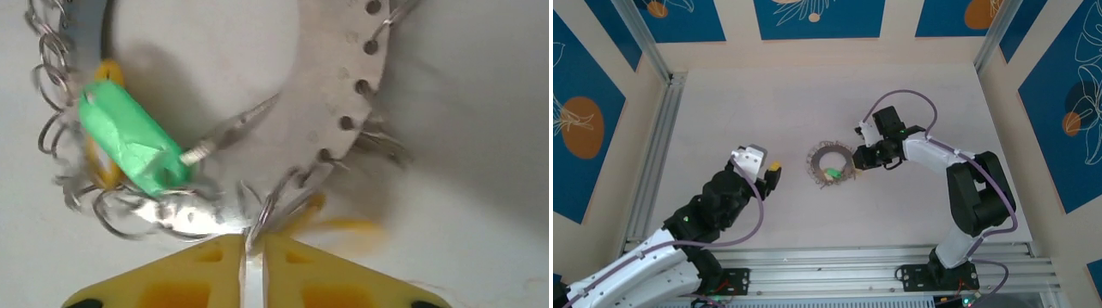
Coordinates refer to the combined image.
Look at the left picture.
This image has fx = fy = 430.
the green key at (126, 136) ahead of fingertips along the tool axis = 6 cm
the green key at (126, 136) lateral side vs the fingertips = left
